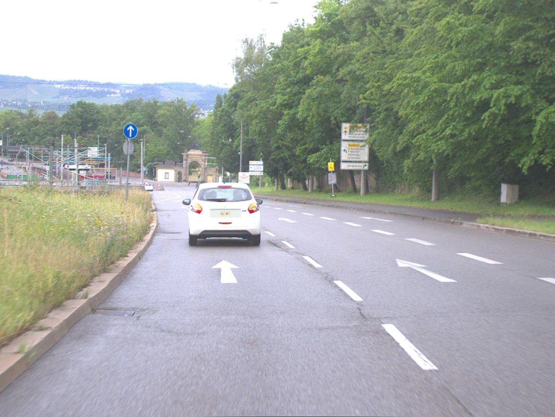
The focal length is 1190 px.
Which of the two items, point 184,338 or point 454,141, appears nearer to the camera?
point 184,338

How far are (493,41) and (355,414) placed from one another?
36892mm

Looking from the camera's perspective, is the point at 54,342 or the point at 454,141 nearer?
the point at 54,342

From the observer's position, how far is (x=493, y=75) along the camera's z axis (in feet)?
139

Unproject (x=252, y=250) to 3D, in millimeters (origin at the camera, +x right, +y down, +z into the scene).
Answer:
(-557, 922, 26659)

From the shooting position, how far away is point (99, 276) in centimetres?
1621

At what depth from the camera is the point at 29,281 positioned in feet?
43.1

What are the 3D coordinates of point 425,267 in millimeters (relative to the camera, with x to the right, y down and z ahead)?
(2641, 1039, 21118)

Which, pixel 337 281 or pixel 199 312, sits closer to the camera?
pixel 199 312

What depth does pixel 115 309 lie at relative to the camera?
1441 centimetres

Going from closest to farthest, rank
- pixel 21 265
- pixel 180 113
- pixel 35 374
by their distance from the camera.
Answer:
pixel 35 374
pixel 21 265
pixel 180 113

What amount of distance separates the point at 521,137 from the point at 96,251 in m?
26.9

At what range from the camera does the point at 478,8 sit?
50630 mm

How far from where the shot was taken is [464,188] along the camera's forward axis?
62.5 m

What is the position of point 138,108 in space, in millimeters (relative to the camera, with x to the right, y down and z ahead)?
(-5478, -3924, 47012)

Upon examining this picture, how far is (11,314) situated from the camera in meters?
10.2

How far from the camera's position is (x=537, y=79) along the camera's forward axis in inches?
1667

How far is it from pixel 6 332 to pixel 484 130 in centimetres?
3402

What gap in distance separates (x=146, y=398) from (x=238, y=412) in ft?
2.82

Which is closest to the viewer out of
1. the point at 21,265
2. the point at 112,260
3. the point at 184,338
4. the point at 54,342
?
the point at 54,342

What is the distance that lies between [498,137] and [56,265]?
2973cm

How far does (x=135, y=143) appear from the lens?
47.1 metres

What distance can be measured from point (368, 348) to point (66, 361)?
2840 mm
